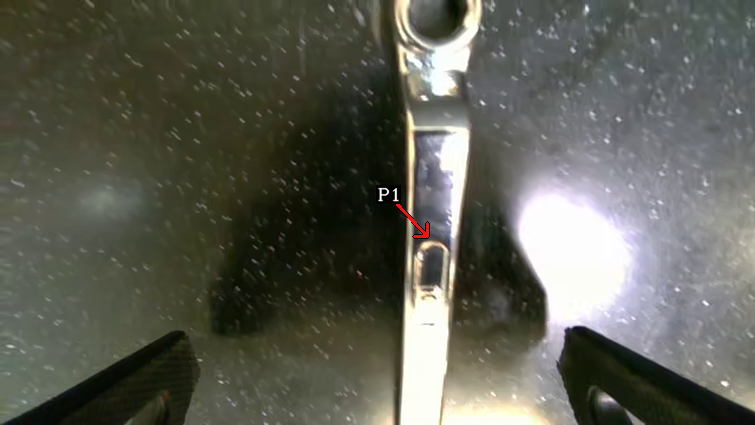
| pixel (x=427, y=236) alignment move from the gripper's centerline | right 1.3 cm, up 2.7 cm |
